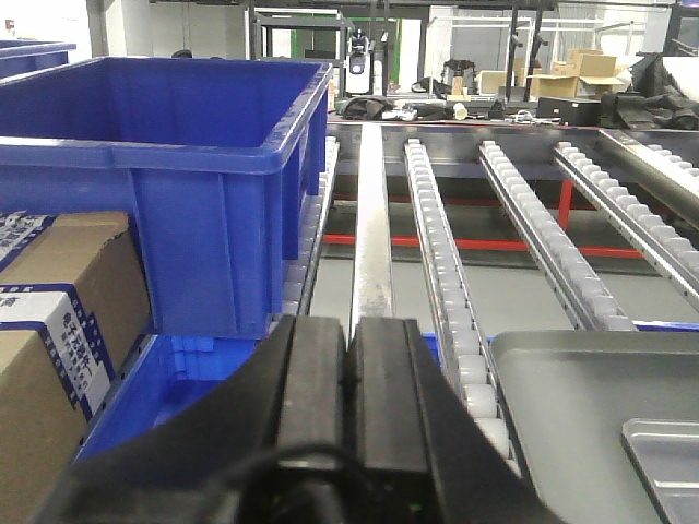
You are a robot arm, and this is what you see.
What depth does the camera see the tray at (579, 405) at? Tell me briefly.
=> Estimated at 419mm.
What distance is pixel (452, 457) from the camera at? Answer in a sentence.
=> It's about 74mm away.
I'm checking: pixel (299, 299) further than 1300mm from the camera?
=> Nope.
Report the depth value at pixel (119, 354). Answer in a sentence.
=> It's about 415mm away.
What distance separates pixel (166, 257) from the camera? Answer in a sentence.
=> Its depth is about 421mm.
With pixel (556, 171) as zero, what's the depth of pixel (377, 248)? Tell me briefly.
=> Just about -507mm.
